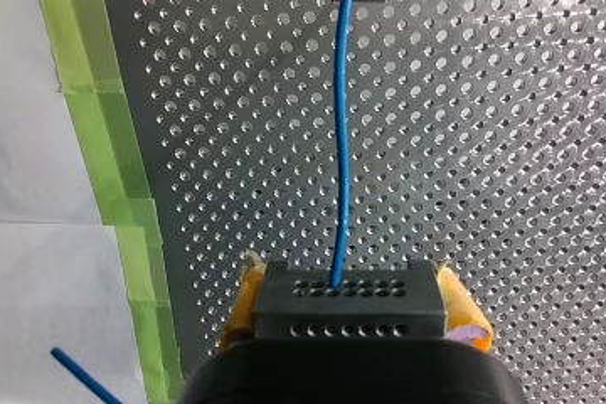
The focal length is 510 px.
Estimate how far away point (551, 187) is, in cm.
43.6
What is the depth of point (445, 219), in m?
0.451
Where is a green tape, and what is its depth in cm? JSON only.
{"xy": [76, 17], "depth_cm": 39.0}
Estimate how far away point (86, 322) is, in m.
0.513
